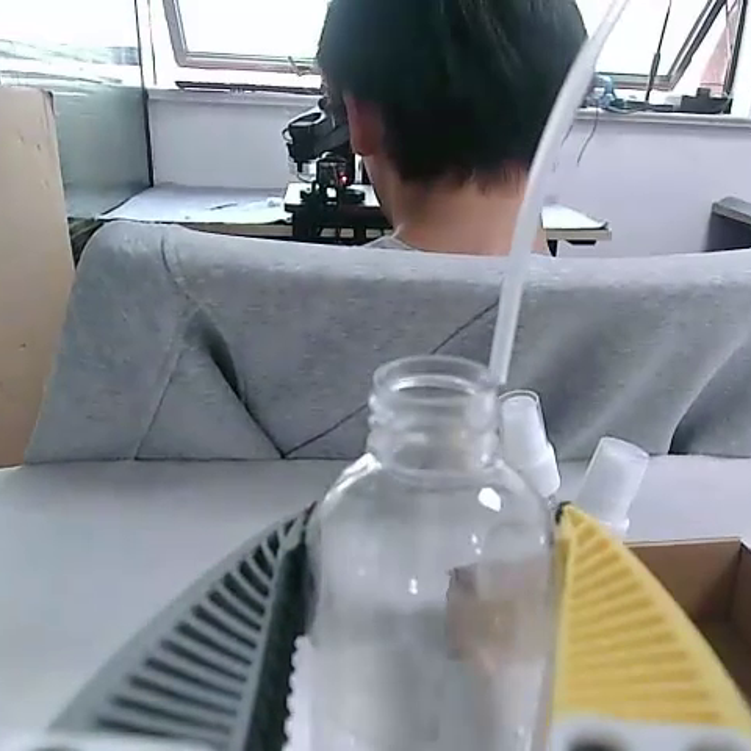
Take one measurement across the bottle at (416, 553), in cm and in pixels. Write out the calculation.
Actual span ≈ 4.6 cm
Edges: (310, 553), (551, 553)
Span in the image = 551 − 310 = 241 px
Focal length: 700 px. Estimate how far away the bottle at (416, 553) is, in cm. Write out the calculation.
Depth = focal length × actual span ÷ span in the image = 700 × 4.6 ÷ 241 = 13.4 cm
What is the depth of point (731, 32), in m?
2.17
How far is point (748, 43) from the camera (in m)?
2.15
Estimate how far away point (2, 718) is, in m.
0.31
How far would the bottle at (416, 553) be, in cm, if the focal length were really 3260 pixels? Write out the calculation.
Depth = focal length × actual span ÷ span in the image = 3260 × 4.6 ÷ 241 = 62.2 cm
